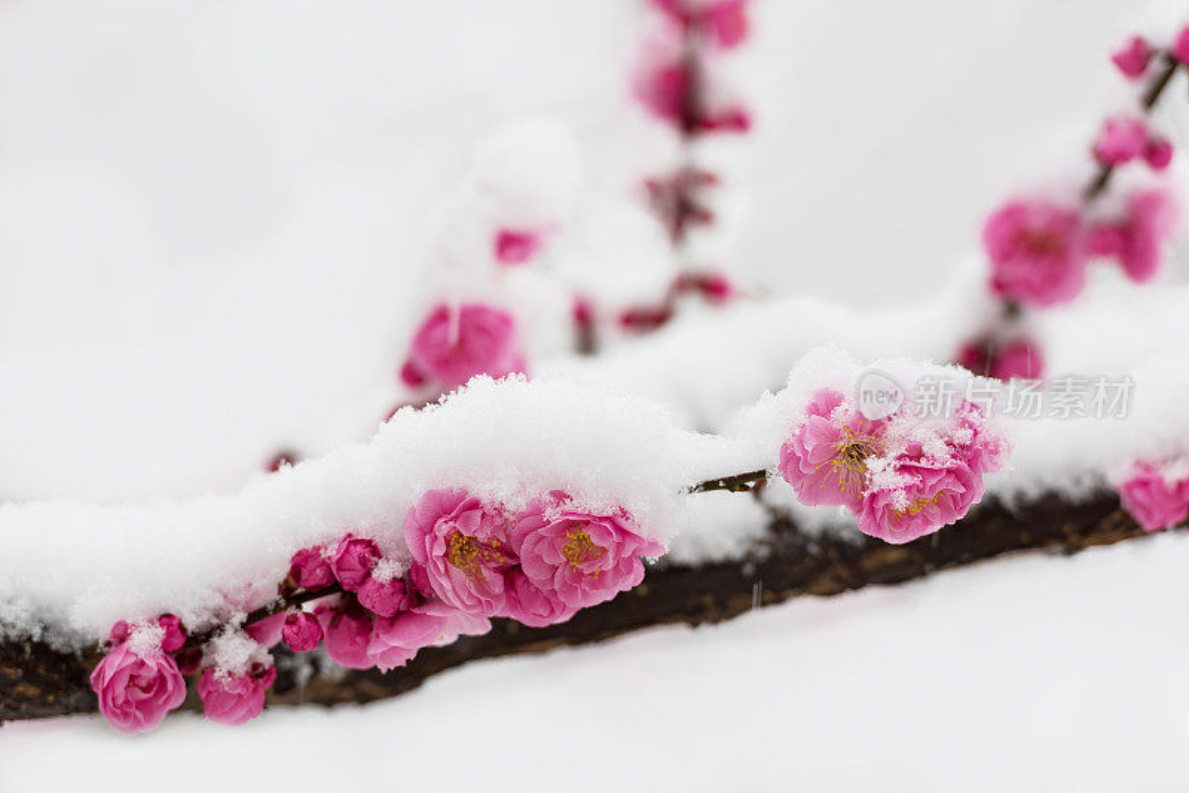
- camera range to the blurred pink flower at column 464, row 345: 9 in
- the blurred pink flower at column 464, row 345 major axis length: 1 in
